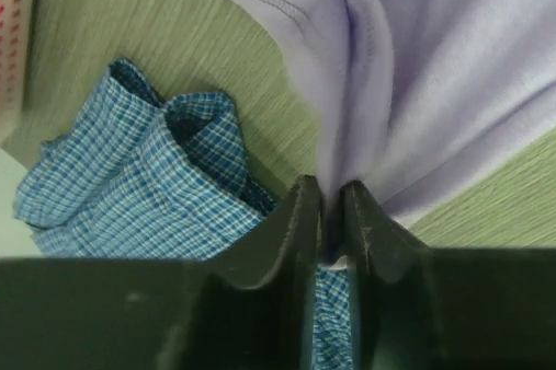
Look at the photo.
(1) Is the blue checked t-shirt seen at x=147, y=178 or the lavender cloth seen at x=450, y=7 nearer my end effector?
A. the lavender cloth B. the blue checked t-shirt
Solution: A
